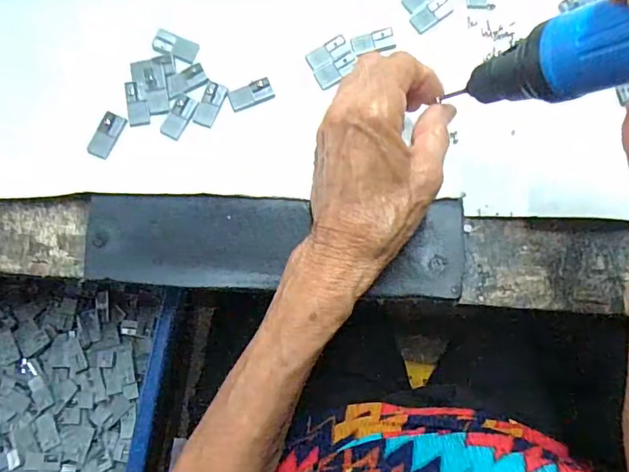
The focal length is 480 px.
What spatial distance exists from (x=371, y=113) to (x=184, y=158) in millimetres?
125

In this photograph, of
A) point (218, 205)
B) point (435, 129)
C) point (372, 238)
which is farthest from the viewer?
point (218, 205)

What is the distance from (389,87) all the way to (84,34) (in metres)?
0.210

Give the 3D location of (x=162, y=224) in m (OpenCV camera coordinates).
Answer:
(-0.085, -0.006, 0.267)

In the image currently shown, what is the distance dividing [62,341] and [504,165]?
0.389 metres

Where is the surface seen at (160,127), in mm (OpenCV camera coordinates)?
(-94, -66, 290)

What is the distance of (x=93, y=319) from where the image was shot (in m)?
0.428

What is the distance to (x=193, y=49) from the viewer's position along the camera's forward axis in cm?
30.0

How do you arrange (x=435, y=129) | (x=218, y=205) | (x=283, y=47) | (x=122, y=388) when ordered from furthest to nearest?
(x=122, y=388) > (x=283, y=47) > (x=218, y=205) > (x=435, y=129)

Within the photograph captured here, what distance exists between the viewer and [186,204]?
270mm

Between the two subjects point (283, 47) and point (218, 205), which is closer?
point (218, 205)

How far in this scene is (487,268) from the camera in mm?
280

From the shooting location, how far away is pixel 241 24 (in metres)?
0.309

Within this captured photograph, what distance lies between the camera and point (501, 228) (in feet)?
0.936

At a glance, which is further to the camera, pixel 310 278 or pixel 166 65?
pixel 166 65

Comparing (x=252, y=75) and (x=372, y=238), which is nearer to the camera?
(x=372, y=238)

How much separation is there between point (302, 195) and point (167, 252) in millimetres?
82

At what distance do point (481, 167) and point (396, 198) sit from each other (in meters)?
0.095

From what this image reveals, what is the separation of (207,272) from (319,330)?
0.248 ft

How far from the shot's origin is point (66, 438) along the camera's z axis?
40.8 cm

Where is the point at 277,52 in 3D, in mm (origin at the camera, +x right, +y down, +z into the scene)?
(-24, -116, 301)

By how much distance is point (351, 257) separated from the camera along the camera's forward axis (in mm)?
224

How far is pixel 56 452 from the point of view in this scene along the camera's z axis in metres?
0.405
